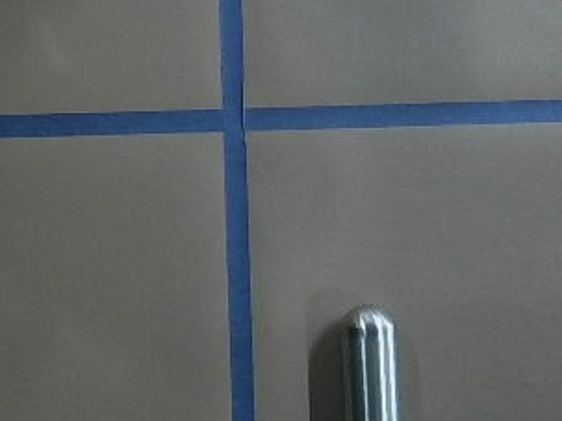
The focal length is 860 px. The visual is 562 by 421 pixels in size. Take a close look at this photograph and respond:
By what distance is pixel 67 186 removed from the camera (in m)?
0.36

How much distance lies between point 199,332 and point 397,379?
0.283ft

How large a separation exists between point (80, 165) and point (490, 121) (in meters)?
0.18

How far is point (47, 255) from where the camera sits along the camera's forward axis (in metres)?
0.36

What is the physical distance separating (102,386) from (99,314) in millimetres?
31

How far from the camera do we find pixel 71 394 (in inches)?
14.14

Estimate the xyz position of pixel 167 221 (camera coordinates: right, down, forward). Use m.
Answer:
(-0.048, 0.005, 0.366)

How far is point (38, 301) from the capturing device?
35.9cm

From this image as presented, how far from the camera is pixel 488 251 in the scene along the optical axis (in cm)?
38.0

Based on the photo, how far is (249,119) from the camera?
371 millimetres

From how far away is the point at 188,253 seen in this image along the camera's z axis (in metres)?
0.37

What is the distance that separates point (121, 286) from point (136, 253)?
1.6 cm

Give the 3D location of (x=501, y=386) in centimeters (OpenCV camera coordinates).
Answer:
(9.5, 7.7, 38.0)

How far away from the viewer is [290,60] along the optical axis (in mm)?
373

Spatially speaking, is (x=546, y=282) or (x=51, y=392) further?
(x=546, y=282)

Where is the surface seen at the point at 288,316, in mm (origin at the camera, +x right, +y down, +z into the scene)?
(3, 45, 370)

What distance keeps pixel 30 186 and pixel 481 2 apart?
209mm

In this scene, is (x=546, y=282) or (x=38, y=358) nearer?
(x=38, y=358)

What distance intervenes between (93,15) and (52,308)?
126mm

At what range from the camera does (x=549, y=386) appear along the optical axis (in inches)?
15.03

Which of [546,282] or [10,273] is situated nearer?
[10,273]
